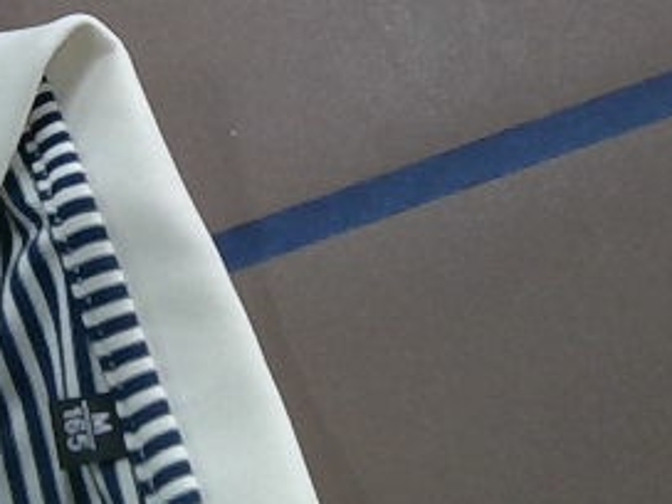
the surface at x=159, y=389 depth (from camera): 23cm
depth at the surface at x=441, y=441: 23cm
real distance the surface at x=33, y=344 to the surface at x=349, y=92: 9cm
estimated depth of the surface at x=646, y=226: 24cm
